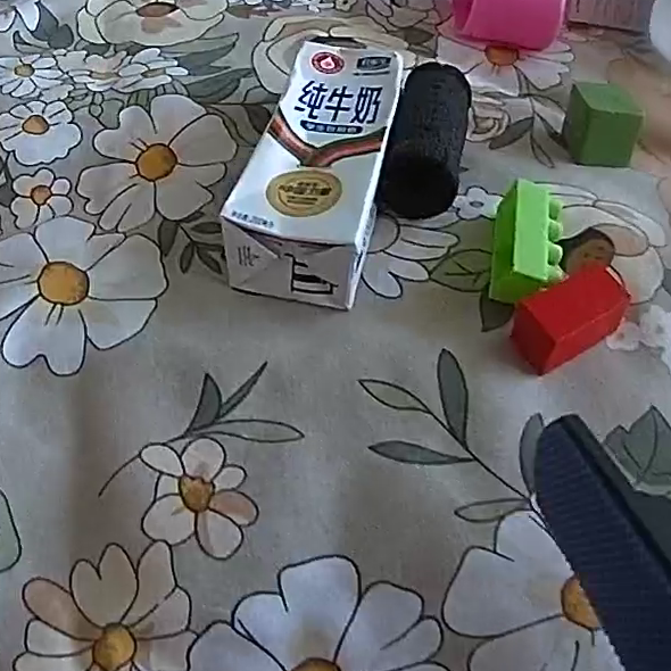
Tapping the light green brick at (525, 238) on its left edge sends it which way, toward the centre or away from the centre of the image?
A) toward the centre B) away from the centre
B) away from the centre
If fog creeps into the image from the bottom edge, which of the red brick at (571, 317) or the green cube at (602, 124) is swallowed first?
A) the green cube B) the red brick
B) the red brick
Discarding the one that sits lower in the picture, which of the light green brick at (525, 238) or the green cube at (602, 124) is kept?
A) the green cube B) the light green brick
A) the green cube
Tap the black cylinder at (429, 138) on its side nearest the green cube at (602, 124). Does it scoot left or right as the camera sees it?
A) right B) left
B) left
Trading the positions of the red brick at (571, 317) and the black cylinder at (429, 138), which of them, the black cylinder at (429, 138) or the red brick at (571, 317), moves to the right?
A) the red brick B) the black cylinder
B) the black cylinder
